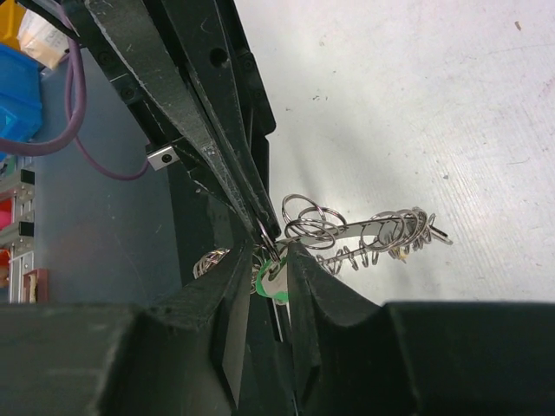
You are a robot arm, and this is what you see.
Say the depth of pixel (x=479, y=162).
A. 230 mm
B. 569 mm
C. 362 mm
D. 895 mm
C
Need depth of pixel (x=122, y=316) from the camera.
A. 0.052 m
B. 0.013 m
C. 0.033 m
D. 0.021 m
C
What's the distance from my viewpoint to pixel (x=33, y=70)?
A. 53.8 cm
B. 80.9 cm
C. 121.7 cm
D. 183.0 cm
B
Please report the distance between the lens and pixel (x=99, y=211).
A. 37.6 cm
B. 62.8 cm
B
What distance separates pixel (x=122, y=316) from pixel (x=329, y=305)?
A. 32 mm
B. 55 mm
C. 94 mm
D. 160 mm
B
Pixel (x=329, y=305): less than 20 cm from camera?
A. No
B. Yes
B
